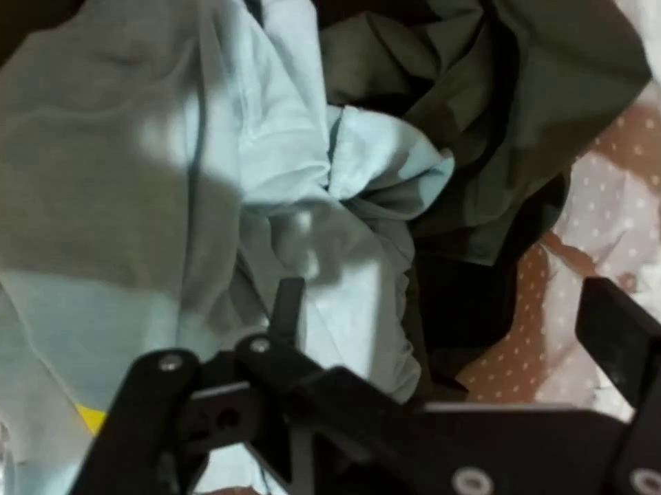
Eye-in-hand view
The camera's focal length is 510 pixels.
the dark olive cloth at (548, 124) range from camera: 24 centimetres
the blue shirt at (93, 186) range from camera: 20 centimetres
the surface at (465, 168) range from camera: 26 centimetres
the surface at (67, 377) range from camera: 19 centimetres
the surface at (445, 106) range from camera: 24 centimetres
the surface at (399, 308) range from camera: 28 centimetres
